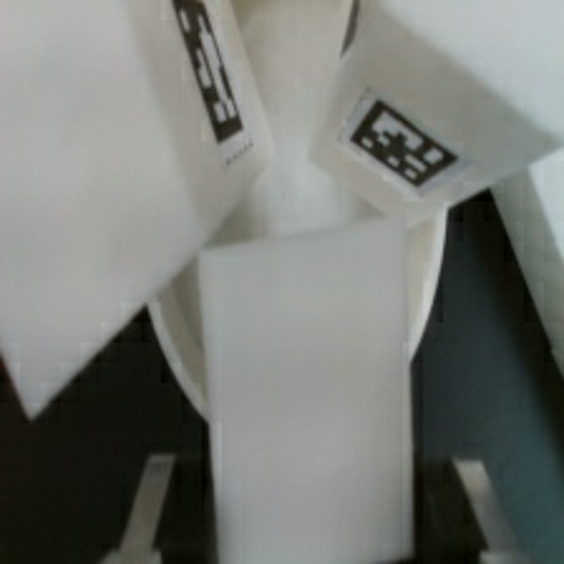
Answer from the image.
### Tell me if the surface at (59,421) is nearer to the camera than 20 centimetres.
Yes.

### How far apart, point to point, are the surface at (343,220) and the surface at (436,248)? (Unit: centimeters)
3.3

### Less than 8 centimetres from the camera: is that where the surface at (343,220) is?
No.

